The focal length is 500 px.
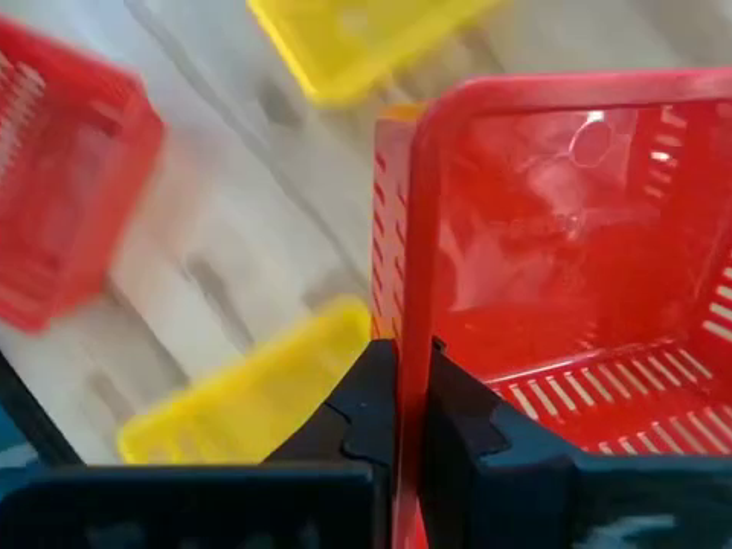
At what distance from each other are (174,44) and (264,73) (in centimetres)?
6.5

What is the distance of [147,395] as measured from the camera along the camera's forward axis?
31.4 centimetres

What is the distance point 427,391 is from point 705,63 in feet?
1.050

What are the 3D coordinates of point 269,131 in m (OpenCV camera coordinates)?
(-0.062, -0.091, 0.313)

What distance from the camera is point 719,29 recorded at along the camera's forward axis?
0.295m

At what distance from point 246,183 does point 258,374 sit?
0.121 metres

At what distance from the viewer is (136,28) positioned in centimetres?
32.1

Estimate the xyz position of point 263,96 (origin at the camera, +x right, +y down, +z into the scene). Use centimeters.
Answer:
(-6.6, -11.4, 31.4)

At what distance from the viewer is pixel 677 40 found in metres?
0.297

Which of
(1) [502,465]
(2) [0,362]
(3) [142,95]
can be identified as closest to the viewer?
(1) [502,465]

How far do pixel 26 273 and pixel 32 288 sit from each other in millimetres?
23

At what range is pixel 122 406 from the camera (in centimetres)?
31.5

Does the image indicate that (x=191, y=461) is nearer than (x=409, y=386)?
No

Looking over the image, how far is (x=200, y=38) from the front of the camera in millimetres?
318

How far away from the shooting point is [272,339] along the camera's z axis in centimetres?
31.0

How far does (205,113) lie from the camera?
1.038 feet

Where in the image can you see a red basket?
(587, 260)

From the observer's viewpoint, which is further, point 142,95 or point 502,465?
point 142,95
